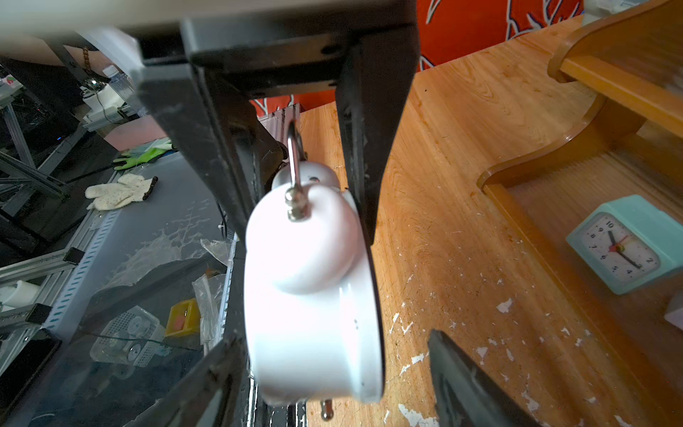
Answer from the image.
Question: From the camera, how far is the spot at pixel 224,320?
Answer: 0.338 meters.

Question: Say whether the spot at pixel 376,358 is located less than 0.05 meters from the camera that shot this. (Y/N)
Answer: N.

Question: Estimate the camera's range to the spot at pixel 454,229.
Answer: 0.319 meters.

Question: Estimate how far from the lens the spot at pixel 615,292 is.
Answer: 0.217 meters.

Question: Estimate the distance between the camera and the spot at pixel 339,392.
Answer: 0.078 meters.

